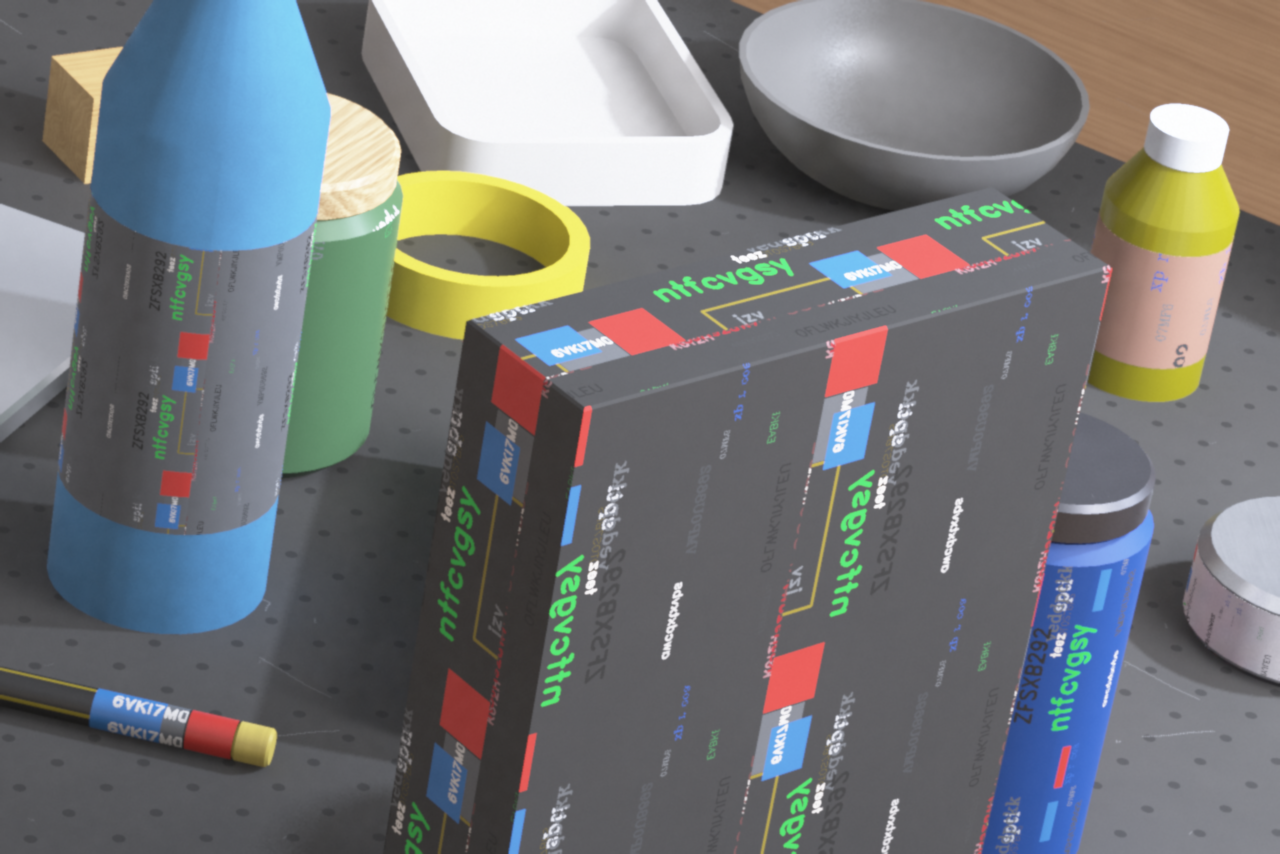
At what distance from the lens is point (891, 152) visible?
212.7cm

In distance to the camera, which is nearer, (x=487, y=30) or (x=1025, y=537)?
(x=1025, y=537)

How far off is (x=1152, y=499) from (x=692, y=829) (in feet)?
1.57

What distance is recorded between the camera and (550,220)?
2.09 metres

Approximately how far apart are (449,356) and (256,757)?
0.982ft

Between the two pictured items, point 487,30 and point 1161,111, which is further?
point 487,30

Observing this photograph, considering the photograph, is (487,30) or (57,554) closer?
(57,554)

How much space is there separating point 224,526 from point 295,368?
5.9 centimetres

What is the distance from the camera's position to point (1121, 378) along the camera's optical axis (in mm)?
2073

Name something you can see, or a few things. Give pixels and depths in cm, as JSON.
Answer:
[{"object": "bottle", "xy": [1163, 257], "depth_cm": 204.5}]

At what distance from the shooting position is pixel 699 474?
149.8cm

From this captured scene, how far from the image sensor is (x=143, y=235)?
1.76 metres

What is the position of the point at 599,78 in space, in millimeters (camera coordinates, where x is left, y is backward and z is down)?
(17, -2240, -145)

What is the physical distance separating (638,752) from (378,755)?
0.26 metres

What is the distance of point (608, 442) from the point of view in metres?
1.47

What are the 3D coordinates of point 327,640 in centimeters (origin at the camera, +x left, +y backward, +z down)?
(10.7, -184.2, 7.3)

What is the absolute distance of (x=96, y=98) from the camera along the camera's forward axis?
6.825 ft

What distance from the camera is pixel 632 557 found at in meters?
1.50
